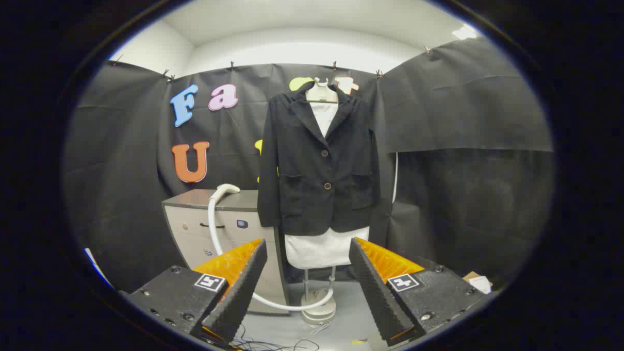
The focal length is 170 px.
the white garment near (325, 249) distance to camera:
568 mm
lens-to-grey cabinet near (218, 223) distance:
533 mm
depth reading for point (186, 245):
524 mm
